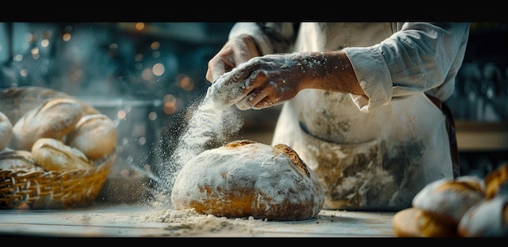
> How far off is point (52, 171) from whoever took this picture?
5.6 feet
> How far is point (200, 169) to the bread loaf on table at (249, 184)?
0.3 feet
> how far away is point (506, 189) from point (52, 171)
3.1 feet
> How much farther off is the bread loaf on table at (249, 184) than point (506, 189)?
1.1 feet
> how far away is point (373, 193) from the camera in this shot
5.6 feet
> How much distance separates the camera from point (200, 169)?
5.0 feet
